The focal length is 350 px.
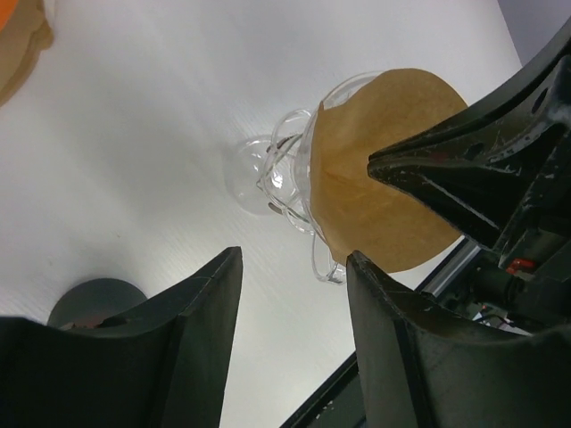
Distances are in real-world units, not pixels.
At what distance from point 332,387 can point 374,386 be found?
391 millimetres

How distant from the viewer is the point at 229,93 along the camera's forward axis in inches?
14.17

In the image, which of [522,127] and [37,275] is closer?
[522,127]

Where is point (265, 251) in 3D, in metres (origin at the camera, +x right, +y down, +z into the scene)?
(-0.028, 0.042, 0.393)

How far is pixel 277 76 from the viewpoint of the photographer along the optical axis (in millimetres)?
378

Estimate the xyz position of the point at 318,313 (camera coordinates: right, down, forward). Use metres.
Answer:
(0.034, 0.121, 0.427)

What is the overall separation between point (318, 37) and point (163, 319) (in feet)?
1.281

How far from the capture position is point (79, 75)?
0.308 metres

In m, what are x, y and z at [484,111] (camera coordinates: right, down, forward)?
(0.080, -0.042, 0.142)

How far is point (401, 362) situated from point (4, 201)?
1.158 ft

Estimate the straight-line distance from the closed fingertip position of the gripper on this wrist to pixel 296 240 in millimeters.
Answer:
258

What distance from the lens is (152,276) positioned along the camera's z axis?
0.349 m

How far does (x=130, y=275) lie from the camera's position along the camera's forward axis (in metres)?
0.341

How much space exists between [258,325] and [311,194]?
10.63 inches

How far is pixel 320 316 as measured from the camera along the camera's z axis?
43.0cm

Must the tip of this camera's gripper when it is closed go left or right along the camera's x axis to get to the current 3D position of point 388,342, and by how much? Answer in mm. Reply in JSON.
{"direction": "right", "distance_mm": 22}

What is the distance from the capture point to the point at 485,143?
0.131 metres

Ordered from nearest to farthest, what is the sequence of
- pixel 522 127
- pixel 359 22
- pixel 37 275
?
pixel 522 127
pixel 37 275
pixel 359 22

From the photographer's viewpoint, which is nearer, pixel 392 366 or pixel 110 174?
pixel 392 366

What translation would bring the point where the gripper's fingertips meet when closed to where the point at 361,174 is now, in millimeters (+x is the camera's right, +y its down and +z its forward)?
(46, -45, 78)

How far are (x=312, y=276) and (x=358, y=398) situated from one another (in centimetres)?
18.4

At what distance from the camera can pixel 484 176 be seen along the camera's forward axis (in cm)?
14.9

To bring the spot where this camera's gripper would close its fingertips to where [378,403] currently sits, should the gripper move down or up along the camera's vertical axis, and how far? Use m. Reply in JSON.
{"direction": "down", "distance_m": 0.031}

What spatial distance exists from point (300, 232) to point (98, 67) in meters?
0.259

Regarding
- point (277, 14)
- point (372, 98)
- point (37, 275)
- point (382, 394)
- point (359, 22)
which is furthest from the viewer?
point (359, 22)

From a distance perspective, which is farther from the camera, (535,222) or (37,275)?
(37,275)

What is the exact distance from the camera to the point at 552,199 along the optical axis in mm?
120
